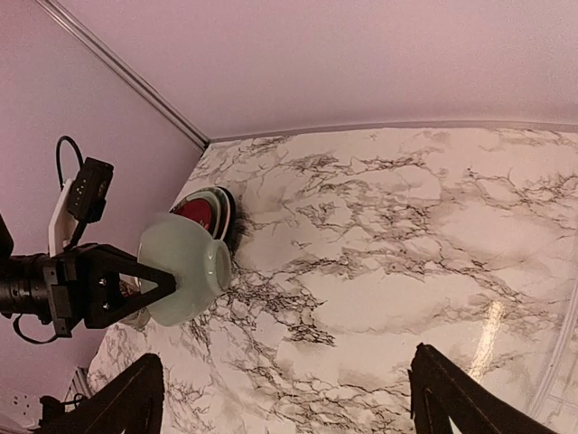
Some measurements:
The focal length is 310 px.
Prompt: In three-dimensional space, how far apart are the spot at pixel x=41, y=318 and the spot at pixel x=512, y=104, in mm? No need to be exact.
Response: about 578 mm

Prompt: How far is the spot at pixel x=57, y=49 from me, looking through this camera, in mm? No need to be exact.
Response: about 540 mm

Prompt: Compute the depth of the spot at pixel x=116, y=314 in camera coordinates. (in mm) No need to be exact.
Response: about 226 mm

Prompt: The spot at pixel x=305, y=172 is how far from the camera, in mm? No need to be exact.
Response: about 510 mm

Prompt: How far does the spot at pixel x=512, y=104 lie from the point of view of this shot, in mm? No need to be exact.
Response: about 311 mm

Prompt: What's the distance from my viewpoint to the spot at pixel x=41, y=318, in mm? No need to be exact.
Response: about 212 mm

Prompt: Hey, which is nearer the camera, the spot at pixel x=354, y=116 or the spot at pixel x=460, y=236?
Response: the spot at pixel x=460, y=236

